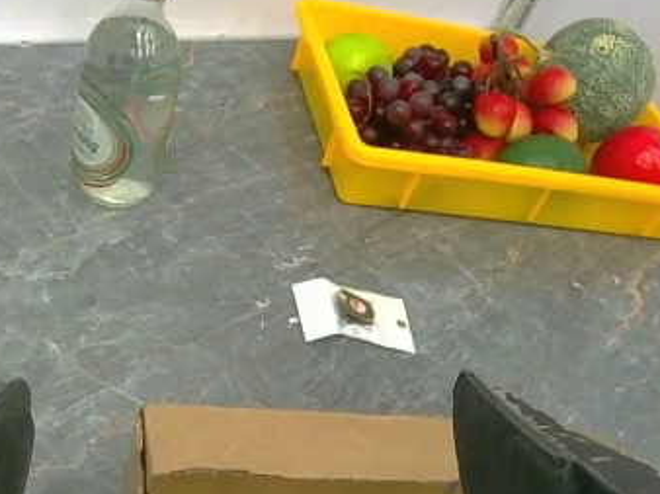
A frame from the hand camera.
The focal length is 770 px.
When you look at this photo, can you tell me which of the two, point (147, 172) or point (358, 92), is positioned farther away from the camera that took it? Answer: point (358, 92)
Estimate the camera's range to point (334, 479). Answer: about 33 centimeters
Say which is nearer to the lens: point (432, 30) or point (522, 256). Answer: point (522, 256)
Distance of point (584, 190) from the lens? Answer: about 66 centimeters
